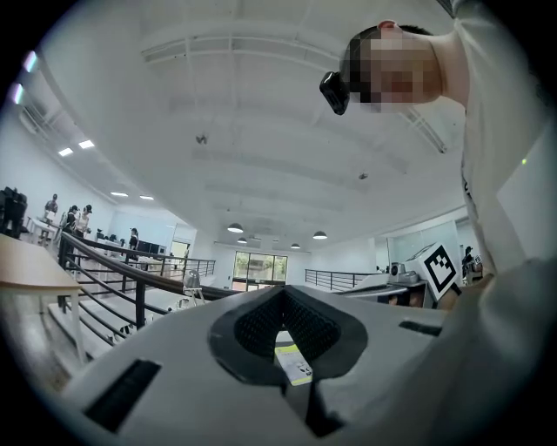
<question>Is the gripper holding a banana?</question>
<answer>No, there is no banana in the gripper.</answer>
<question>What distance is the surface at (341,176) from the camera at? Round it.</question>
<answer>11 feet, roughly.</answer>
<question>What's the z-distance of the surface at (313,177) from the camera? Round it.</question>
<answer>Depth: 12 feet.</answer>
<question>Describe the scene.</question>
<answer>A fisheye view shows a gripper with dark, textured fingers in a bright, white-walled room with a high ceiling. A person with a pixelated face leans in at the upper right, and dark railings run along both sides. Other people and tables are visible in the background, with glass doors or windows at the far end.</answer>
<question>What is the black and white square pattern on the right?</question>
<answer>A fiducial marker</answer>
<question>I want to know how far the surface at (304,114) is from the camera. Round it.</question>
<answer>I'd estimate 7 feet.</answer>
